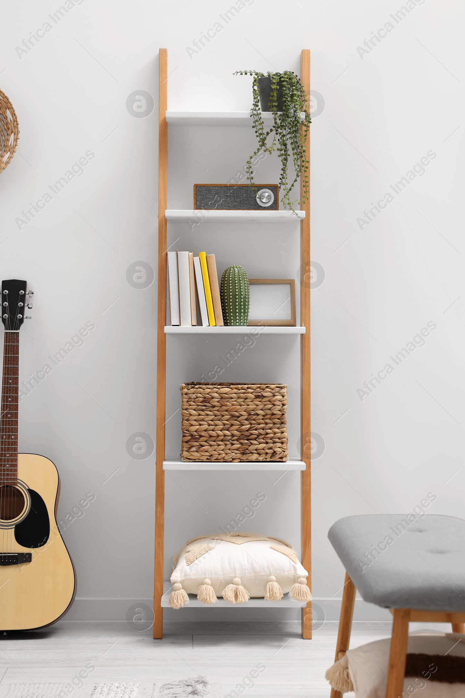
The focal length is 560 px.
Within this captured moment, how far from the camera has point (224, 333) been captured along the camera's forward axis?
6.62 feet

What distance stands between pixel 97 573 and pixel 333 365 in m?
1.14

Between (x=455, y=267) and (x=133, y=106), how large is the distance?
1.32m

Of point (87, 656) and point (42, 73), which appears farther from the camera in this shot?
point (42, 73)

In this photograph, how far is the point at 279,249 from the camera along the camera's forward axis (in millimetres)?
2081

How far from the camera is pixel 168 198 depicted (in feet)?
6.81

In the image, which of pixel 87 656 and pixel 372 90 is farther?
pixel 372 90

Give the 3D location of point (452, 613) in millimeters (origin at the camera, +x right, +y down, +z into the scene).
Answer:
(438, 527, 1116)

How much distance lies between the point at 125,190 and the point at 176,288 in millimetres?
459

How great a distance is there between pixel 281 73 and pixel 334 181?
1.42 feet

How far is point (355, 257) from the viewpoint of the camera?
209 cm

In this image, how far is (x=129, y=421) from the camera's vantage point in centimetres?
204

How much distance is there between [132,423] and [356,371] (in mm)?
840

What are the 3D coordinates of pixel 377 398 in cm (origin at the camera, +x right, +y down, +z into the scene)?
(53, 18, 208)

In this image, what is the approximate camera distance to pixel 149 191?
2.06 metres

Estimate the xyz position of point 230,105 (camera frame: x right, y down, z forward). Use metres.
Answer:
(-0.01, -0.89, 2.07)

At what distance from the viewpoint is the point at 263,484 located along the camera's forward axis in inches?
80.5

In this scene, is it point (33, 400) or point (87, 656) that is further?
point (33, 400)

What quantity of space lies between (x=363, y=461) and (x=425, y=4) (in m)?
1.70

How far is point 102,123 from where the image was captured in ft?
6.78

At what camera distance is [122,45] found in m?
2.07
